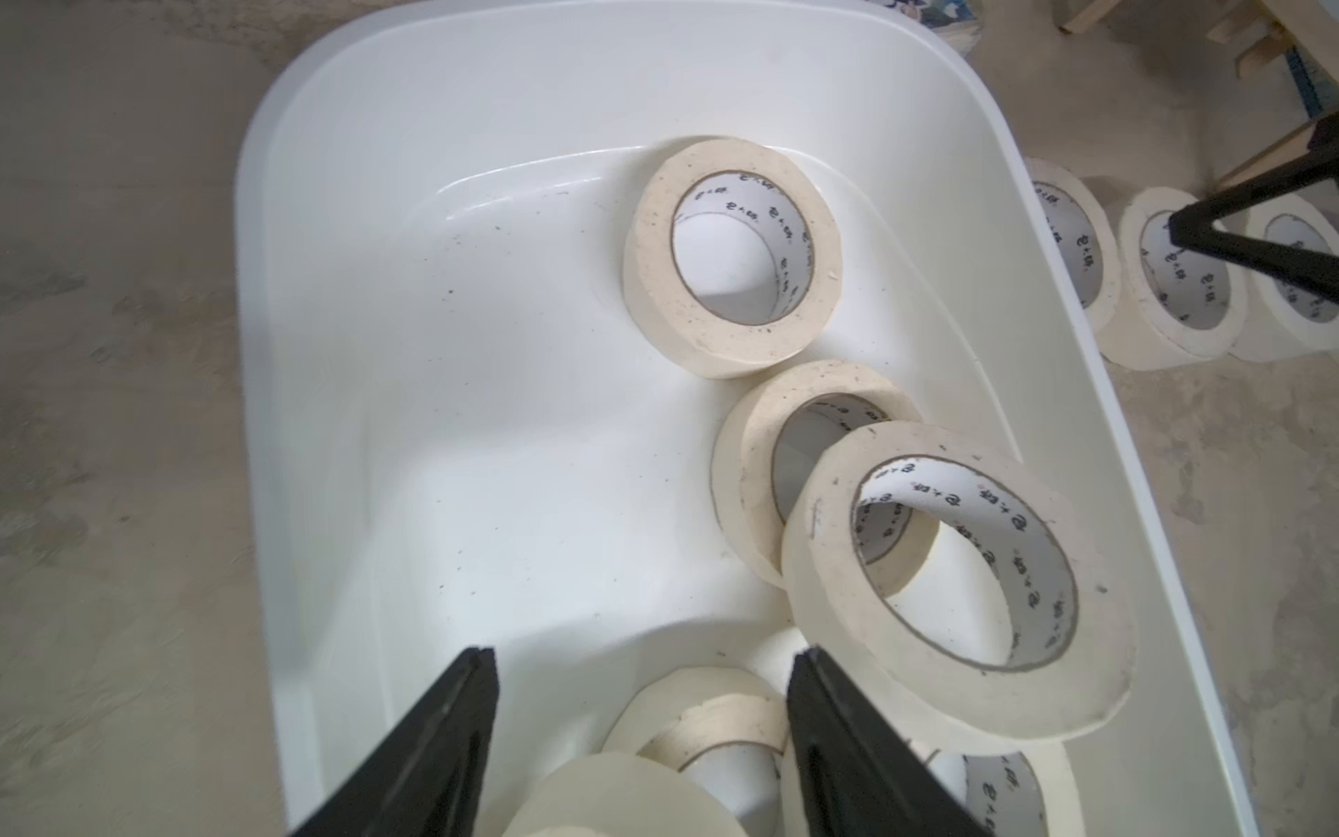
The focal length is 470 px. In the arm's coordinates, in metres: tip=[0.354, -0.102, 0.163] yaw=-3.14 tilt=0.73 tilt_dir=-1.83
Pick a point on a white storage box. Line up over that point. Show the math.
White storage box: at (481, 437)
Where the gripper would land: (586, 586)
Error right in the picture ~ -0.053 m
Error up in the picture ~ 0.066 m
Picture right, in the arm's axes = (cos(yaw), sin(yaw)) = (cos(-3.14), sin(-3.14)) = (-1.000, -0.002)
Picture up, in the arm's axes = (-sin(yaw), cos(yaw)) = (0.002, -1.000)
Move = error right * picture right + error up * picture up = -0.053 * (-1.000, -0.002) + 0.066 * (0.002, -1.000) = (0.053, -0.066) m
New position = tip + move = (0.354, -0.102) + (0.053, -0.066) = (0.407, -0.168) m
Length of the move = sqrt(0.053**2 + (-0.066)**2) = 0.085 m
Lined up already (within 0.02 m)? 0.085 >= 0.02, so no
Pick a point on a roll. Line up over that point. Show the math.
Roll: at (732, 178)
Where the gripper would land: (586, 586)
Error right in the picture ~ 0.067 m
Error up in the picture ~ 0.193 m
Picture right, in the arm's axes = (cos(yaw), sin(yaw)) = (cos(-3.14), sin(-3.14)) = (-1.000, -0.002)
Picture up, in the arm's axes = (-sin(yaw), cos(yaw)) = (0.002, -1.000)
Move = error right * picture right + error up * picture up = 0.067 * (-1.000, -0.002) + 0.193 * (0.002, -1.000) = (-0.067, -0.193) m
New position = tip + move = (0.354, -0.102) + (-0.067, -0.193) = (0.287, -0.295) m
Length of the move = sqrt((-0.067)**2 + (-0.193)**2) = 0.204 m
Lined up already (within 0.02 m)? 0.204 >= 0.02, so no
